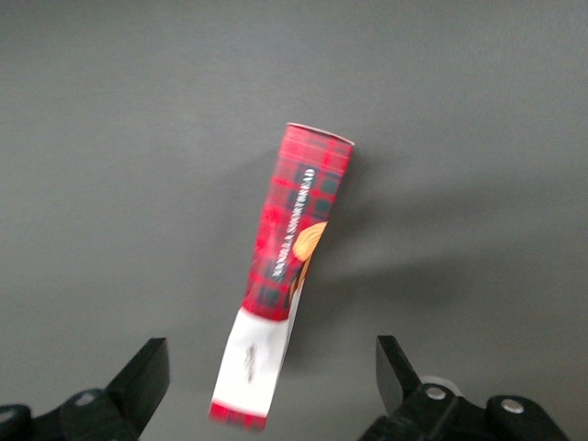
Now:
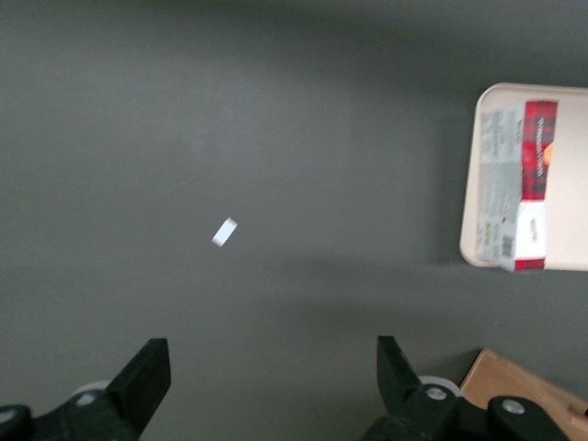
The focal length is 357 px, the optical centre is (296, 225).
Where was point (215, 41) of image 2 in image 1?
out of view
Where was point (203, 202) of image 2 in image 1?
[231, 224]
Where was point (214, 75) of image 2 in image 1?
[175, 16]
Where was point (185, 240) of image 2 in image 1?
[225, 290]
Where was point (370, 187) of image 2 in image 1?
[500, 101]
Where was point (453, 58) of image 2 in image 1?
out of view
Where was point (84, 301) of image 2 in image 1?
hidden
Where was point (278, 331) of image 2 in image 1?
hidden
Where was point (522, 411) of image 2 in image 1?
on the gripper
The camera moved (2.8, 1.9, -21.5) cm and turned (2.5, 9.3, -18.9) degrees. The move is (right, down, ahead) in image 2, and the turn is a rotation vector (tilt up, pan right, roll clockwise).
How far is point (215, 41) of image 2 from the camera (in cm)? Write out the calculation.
Match in image 1: out of view, so can't triangulate
Estimated depth ~ 49.4 cm
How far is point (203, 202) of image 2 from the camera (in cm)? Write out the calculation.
Match in image 1: (231, 224)
Lens distortion: small
Corrected for the turn = (231, 224) rotated by (-2.5, -9.3, 18.9) degrees = (171, 208)
Shift in x = 171 - 203 = -32 px
Pixels from centre = 171 - 296 = -125 px
Depth = (focal length * move right - pixels from centre * move ahead) / shift = (357 * 2.8 - (-125) * (-21.5)) / (-32) = (999.6 - 2687.5) / (-32) = -1687.9 / (-32) = 52.7 cm
